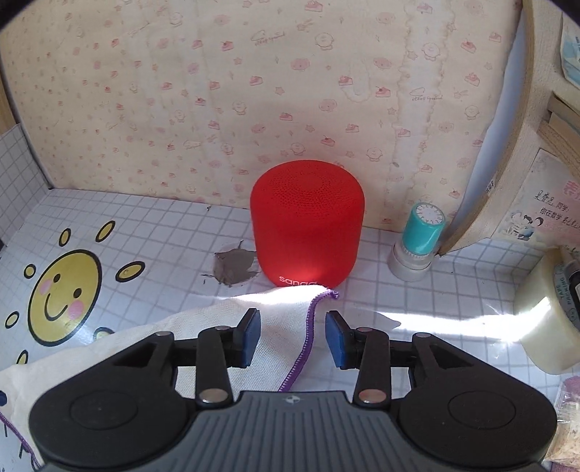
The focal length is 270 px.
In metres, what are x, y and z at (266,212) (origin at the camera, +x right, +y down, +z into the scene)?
(-0.015, -0.024, 0.160)

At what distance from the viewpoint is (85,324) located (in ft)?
0.605

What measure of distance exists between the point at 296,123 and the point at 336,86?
0.134ft

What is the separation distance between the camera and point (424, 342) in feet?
0.269

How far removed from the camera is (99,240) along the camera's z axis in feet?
0.810

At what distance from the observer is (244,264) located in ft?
0.739

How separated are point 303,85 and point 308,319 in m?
0.153

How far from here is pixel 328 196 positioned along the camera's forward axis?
160 mm

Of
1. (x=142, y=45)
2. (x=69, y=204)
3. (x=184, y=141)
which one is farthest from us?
(x=69, y=204)

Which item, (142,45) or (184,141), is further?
(184,141)

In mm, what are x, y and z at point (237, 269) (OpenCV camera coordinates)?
(-45, 14, 222)

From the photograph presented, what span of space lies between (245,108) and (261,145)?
0.035 metres

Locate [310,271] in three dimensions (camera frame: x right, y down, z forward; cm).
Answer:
(1.2, 1.3, 17.5)

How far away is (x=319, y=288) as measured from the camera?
0.177 metres

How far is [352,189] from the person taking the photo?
0.540 feet

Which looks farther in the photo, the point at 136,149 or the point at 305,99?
the point at 136,149

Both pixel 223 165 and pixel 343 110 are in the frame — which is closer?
pixel 343 110

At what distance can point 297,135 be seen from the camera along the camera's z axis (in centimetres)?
18.9

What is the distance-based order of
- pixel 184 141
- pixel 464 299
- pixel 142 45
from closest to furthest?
pixel 142 45 < pixel 464 299 < pixel 184 141

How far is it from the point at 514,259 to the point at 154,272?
0.335 meters

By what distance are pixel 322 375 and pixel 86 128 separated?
0.345 metres

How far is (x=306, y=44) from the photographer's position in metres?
0.132

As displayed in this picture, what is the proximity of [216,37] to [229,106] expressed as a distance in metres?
0.056
